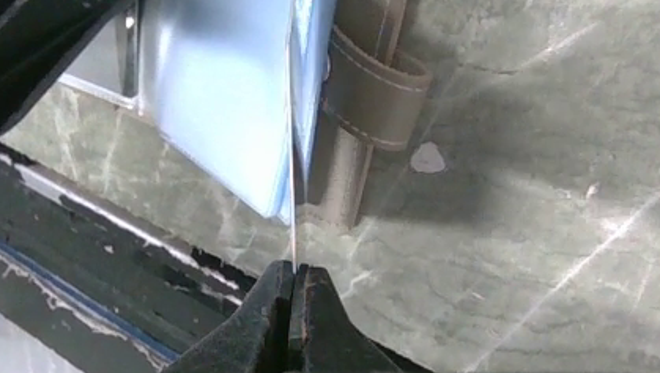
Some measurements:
Query: What's the 3D distance the spot at pixel 586,348 to the spot at pixel 369,30? Tell me briefly.
Result: roughly 4.0 inches
Query: What distance separates the spot at pixel 40,131 from the camera? Tell me briefly.
Result: About 11.8 inches.
Query: Say which is more distant from the camera: the spot at pixel 369,30 or the spot at pixel 100,74. Tell me briefly.
Result: The spot at pixel 100,74 lies farther out.
Query: Which is the far one, the spot at pixel 285,246 or the spot at pixel 525,147? Tell me briefly.
Result: It's the spot at pixel 285,246.
Query: The spot at pixel 221,3 — depth? Tell me briefly.
Result: 7.5 inches, roughly.
